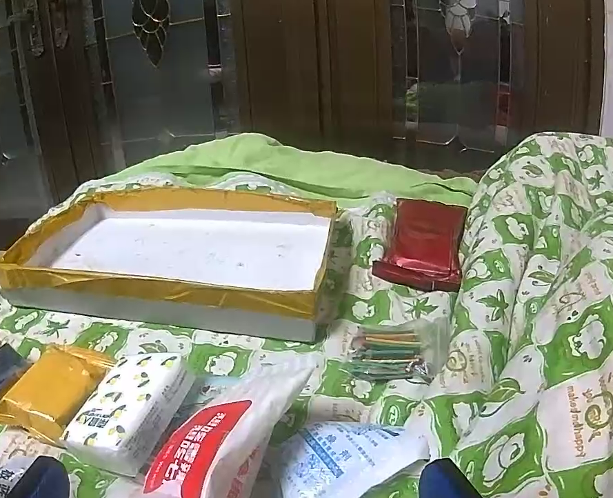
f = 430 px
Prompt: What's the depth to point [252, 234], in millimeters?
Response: 437 mm

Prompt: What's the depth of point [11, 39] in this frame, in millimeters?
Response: 1165 mm

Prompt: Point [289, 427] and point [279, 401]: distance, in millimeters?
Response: 67 mm

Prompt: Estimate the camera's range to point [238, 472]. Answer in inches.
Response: 6.1 in

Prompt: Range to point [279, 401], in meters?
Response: 0.171 m

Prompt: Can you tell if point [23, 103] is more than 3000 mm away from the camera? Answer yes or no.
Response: no

